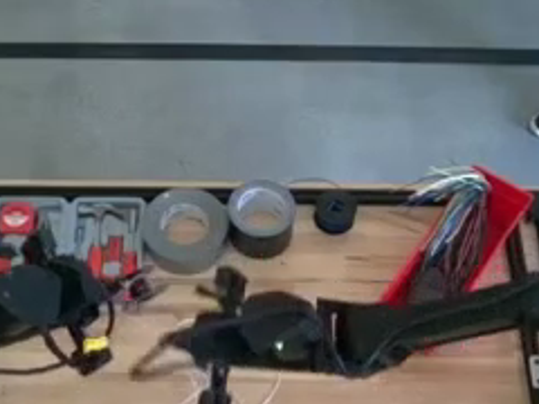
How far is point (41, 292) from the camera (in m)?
0.73
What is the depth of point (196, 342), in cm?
79.0
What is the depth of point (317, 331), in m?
0.76
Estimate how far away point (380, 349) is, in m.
0.76
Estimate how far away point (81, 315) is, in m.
0.85
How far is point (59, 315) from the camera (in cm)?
81.2
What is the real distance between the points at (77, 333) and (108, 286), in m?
0.08
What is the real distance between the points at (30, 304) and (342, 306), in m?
0.33
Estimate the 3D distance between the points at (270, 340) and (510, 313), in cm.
23.7
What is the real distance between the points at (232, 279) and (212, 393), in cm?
13.8
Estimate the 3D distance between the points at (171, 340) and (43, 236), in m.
0.20
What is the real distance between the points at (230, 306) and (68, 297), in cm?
19.2
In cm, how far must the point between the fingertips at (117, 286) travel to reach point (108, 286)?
2.2
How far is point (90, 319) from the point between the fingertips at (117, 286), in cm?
8.3
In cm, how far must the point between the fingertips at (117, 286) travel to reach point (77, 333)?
9.9
